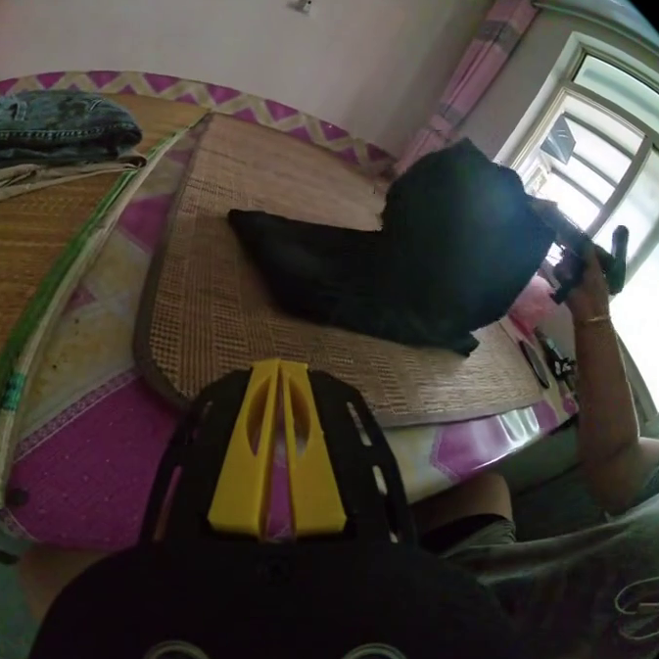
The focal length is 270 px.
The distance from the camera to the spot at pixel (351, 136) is 89.6 inches.
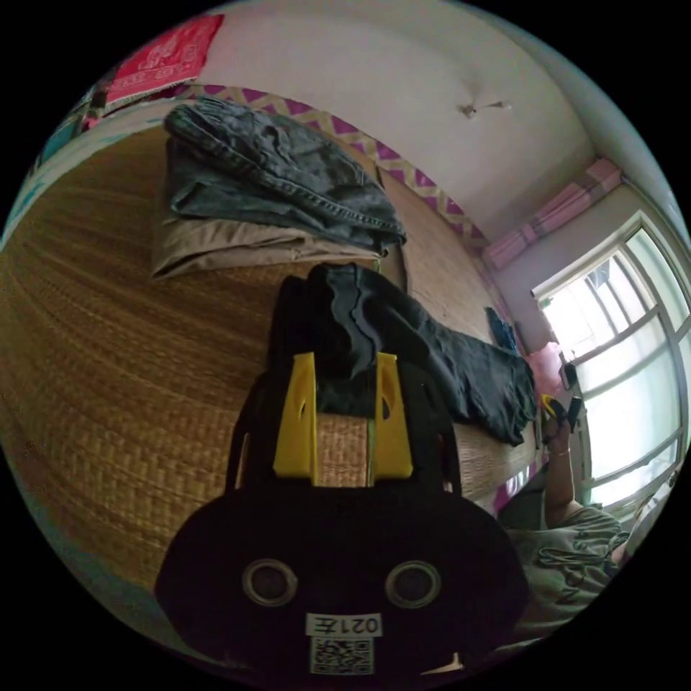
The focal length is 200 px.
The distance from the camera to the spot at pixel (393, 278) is 22.0 inches.
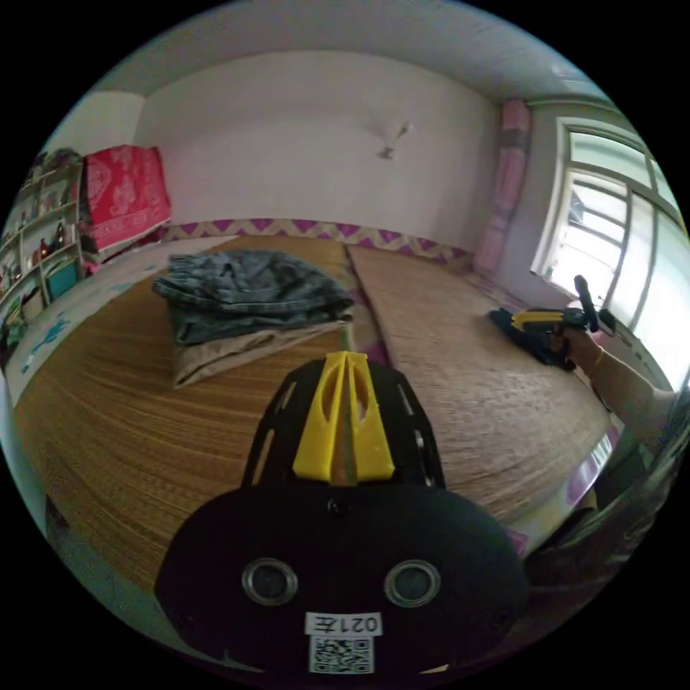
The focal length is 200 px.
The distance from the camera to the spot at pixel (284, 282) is 20.4 inches.
